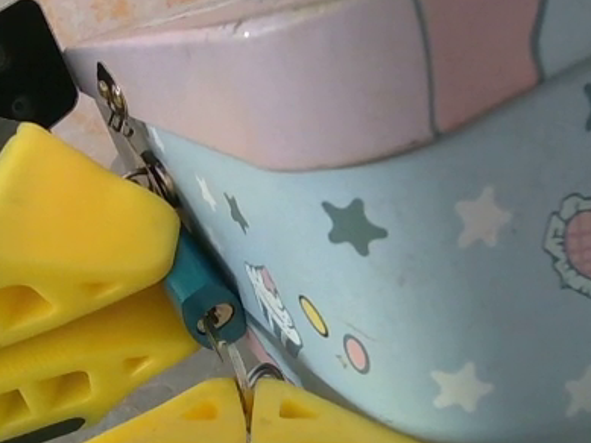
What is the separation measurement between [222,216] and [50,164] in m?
0.038

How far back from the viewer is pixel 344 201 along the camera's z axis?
6.6 centimetres

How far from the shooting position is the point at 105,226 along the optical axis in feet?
0.357

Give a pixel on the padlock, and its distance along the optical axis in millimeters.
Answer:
(204, 296), 112 millimeters

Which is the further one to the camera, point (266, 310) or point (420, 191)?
point (266, 310)

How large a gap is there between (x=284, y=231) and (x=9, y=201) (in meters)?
0.054

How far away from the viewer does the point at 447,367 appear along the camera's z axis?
0.071m

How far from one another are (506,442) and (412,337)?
0.76 inches

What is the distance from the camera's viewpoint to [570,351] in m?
0.075

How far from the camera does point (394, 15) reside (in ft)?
0.171

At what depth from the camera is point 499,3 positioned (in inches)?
2.16

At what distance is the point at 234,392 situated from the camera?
0.285 ft

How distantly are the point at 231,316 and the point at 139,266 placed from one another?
22 mm

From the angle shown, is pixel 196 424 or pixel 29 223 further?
pixel 29 223

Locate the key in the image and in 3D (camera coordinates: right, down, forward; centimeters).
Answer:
(231, 355), at (-1.3, 2.7, 12.0)

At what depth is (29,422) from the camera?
0.410 feet

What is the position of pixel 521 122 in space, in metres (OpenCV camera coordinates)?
(0.023, -0.010, 0.062)

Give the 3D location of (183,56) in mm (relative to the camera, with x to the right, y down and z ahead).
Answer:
(-15, -21, 75)

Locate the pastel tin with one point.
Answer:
[550, 132]

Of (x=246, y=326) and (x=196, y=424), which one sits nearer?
(x=196, y=424)
